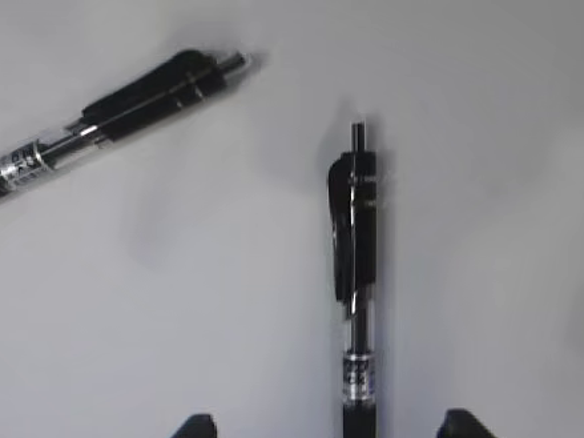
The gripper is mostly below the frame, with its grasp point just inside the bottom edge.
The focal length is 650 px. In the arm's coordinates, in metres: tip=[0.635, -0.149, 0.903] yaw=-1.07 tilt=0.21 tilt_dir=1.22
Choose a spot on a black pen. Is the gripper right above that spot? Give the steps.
Black pen: pixel (358, 333)
Spot straight below the gripper: (358, 294)
Gap right in the picture ~ 0.000 m
Gap up in the picture ~ -0.013 m
Picture right, in the arm's axes = (cos(yaw), sin(yaw)) = (cos(-1.07), sin(-1.07)) = (0.480, -0.877)
Picture up, in the arm's axes = (-sin(yaw), cos(yaw)) = (0.877, 0.480)
Move = gap right * picture right + gap up * picture up = 0.000 * (0.480, -0.877) + (-0.013) * (0.877, 0.480) = (-0.011, -0.006) m
Target = tip + move = (0.635, -0.149) + (-0.011, -0.006) = (0.624, -0.155) m
Length of the move = sqrt((-0.011)**2 + (-0.006)**2) = 0.013 m
Lined up (within 0.02 m)? 0.013 < 0.02, so yes
